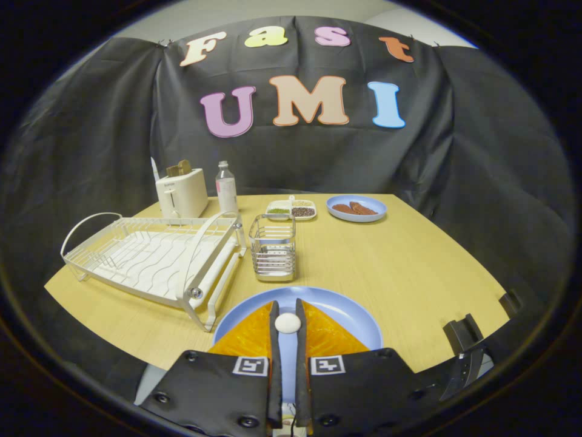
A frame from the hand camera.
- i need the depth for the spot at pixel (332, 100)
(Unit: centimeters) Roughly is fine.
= 74
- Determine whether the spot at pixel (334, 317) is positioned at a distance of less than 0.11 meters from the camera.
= No
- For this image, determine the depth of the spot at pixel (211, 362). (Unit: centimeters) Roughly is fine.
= 6
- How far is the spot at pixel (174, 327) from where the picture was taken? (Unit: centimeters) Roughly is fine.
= 25
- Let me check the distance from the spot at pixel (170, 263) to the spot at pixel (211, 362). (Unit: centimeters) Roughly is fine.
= 41
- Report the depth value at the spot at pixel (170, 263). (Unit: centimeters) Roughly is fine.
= 39
